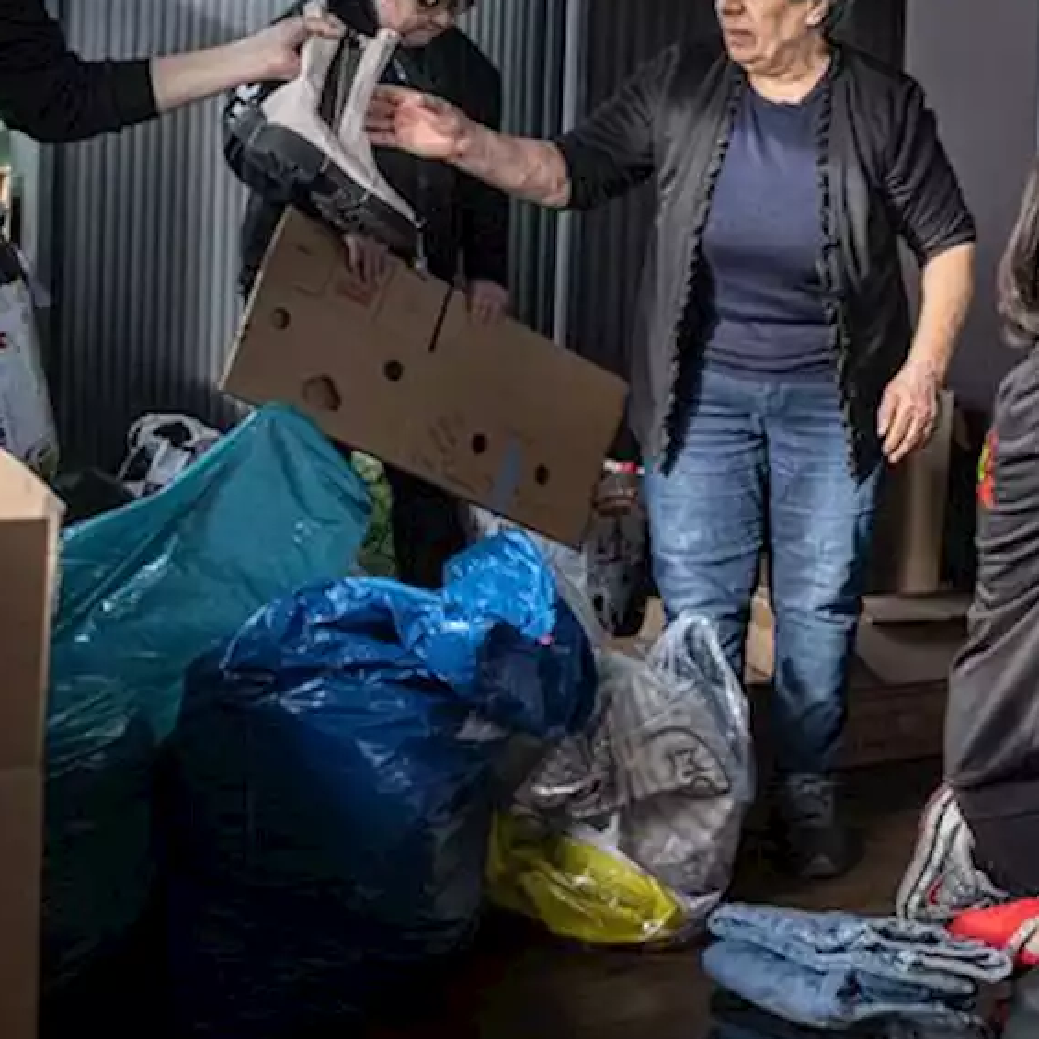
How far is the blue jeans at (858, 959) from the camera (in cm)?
138.3
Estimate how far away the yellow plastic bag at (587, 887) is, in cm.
208.0
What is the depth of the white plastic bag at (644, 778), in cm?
210.2
